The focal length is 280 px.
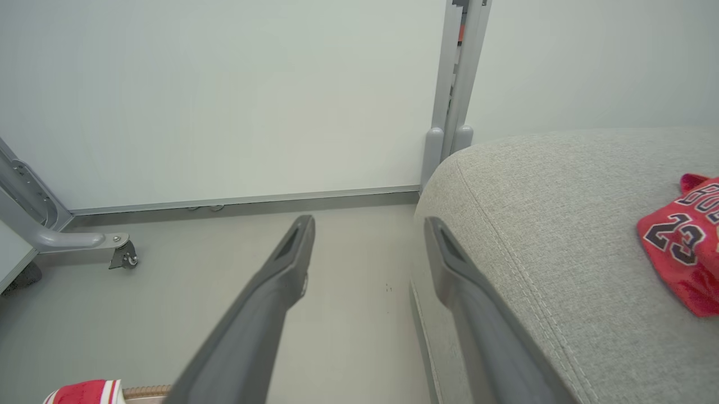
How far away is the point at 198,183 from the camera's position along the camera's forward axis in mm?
668

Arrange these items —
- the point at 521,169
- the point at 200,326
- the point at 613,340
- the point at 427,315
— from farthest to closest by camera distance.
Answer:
1. the point at 200,326
2. the point at 427,315
3. the point at 521,169
4. the point at 613,340

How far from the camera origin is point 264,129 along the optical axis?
0.592 meters

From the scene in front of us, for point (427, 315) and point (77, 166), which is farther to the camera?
point (77, 166)

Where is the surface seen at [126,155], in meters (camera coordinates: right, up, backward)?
(-0.523, 0.105, -0.606)

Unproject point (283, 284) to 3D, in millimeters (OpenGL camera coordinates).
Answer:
(-21, -24, -79)

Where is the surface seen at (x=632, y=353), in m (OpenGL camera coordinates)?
(0.164, -0.091, -0.155)

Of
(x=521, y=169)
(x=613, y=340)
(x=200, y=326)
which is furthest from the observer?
(x=200, y=326)

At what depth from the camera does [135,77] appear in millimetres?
505

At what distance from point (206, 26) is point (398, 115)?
1.279ft

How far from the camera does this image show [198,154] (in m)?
0.618

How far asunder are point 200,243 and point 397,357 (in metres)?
0.544

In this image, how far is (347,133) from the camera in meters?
0.612

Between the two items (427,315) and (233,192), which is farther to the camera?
(233,192)

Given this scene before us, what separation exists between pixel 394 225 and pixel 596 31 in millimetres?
573

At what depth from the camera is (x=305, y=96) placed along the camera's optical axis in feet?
1.811

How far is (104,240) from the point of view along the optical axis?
2.019 ft

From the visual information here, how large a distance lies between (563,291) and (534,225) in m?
0.062

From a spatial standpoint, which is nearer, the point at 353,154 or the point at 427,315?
the point at 427,315

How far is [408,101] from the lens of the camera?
57.4 centimetres

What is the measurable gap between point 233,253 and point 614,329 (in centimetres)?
68.1

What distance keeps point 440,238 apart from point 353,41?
505mm

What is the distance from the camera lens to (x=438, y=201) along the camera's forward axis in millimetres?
346
